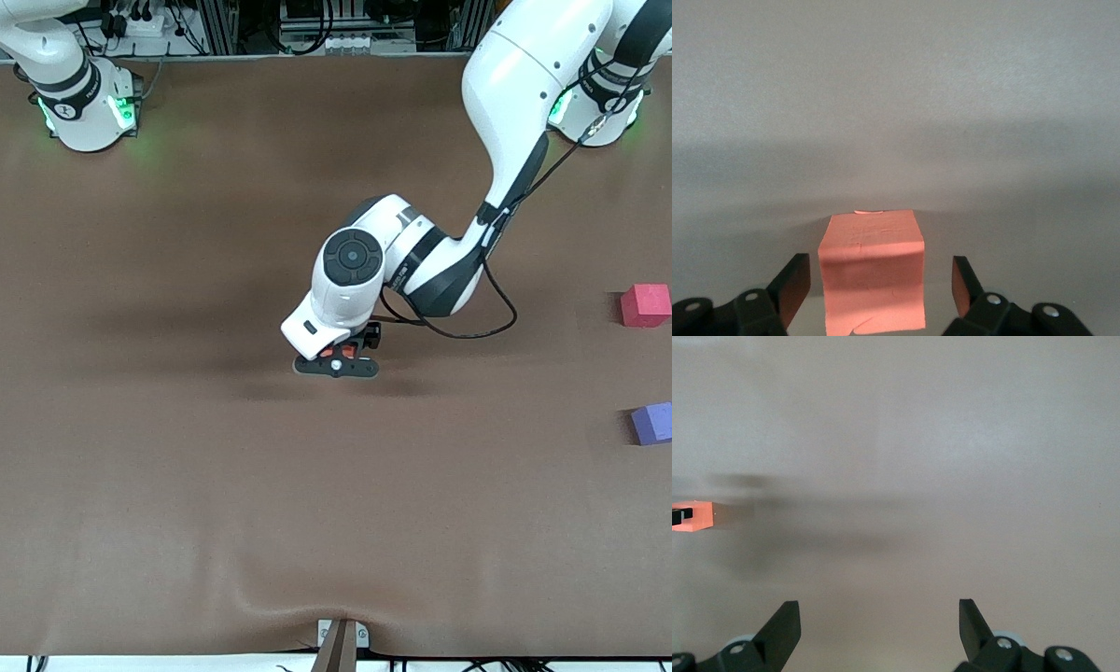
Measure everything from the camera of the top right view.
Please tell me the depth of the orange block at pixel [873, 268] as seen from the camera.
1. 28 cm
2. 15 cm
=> 2
